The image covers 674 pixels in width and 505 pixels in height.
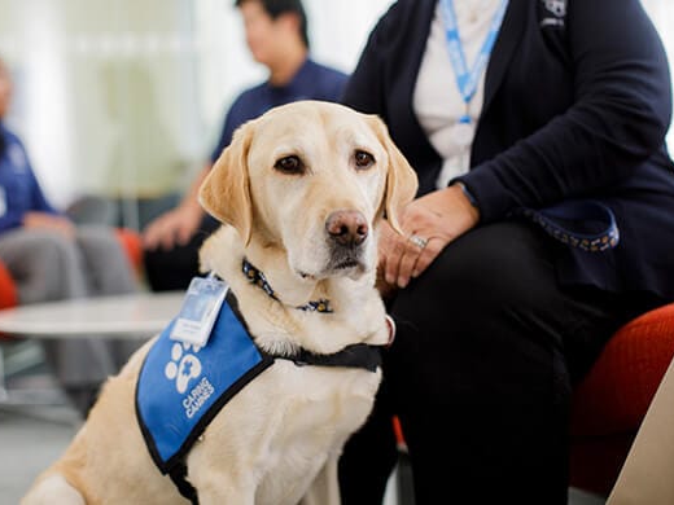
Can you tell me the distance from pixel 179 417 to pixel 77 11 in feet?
16.4

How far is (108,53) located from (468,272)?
16.0 ft

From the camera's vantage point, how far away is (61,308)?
9.99 feet

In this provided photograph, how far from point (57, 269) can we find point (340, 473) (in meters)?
2.36

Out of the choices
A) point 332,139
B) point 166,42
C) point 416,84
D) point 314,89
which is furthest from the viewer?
point 166,42

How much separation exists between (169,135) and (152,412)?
470 cm

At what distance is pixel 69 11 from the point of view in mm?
5519

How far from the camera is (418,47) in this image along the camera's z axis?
5.24 feet

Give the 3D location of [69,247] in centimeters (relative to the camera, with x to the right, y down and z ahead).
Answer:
(-119, -2, 358)

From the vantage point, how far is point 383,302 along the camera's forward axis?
145 centimetres

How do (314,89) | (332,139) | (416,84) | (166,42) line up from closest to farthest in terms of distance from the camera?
(332,139) < (416,84) < (314,89) < (166,42)

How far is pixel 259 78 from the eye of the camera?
570cm

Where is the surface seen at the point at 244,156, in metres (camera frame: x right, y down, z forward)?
(-0.14, -0.15, 1.23)

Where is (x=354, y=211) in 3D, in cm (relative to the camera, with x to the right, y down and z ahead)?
(2, -6, 114)

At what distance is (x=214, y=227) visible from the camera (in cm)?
323

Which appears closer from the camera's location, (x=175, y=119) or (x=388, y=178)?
(x=388, y=178)

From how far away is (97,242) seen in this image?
3.91m

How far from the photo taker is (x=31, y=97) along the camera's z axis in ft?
18.0

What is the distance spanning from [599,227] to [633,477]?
43cm

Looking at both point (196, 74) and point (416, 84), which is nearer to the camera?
point (416, 84)

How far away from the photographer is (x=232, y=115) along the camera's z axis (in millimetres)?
3102

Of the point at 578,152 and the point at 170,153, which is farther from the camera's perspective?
the point at 170,153

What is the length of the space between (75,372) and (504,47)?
100 inches
